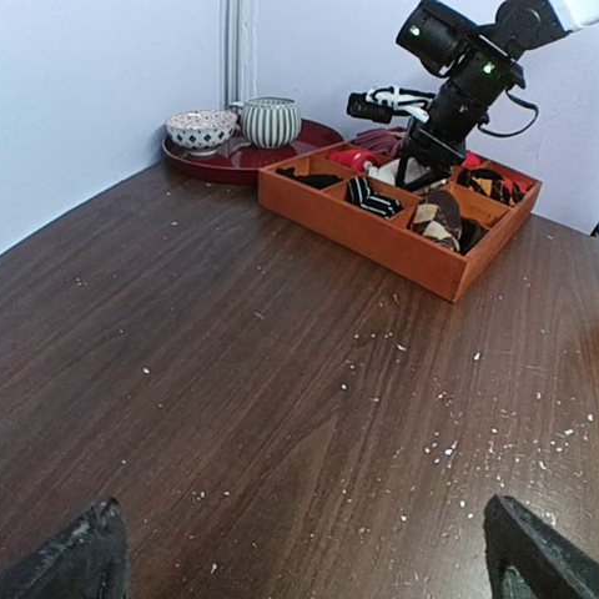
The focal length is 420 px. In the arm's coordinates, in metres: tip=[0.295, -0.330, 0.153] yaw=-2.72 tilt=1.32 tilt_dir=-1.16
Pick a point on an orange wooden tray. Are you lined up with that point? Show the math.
Orange wooden tray: at (438, 268)
Going straight down, the gripper lands: below the picture
Gap right in the picture ≈ 0.130 m
Gap up in the picture ≈ 0.285 m
Picture right, in the arm's axes = (cos(yaw), sin(yaw)) = (cos(-2.72), sin(-2.72)) = (-0.912, -0.409)
Picture up, in the arm's axes = (-sin(yaw), cos(yaw)) = (0.409, -0.912)
Move = gap right × picture right + gap up × picture up = 0.130 × (-0.912, -0.409) + 0.285 × (0.409, -0.912) = (-0.002, -0.313) m
Target = tip + move = (0.295, -0.330) + (-0.002, -0.313) = (0.293, -0.643) m
Distance to move = √((-0.002)² + (-0.313)²) = 0.313 m
Lined up (within 0.02 m)? 0.313 ≥ 0.02, so no
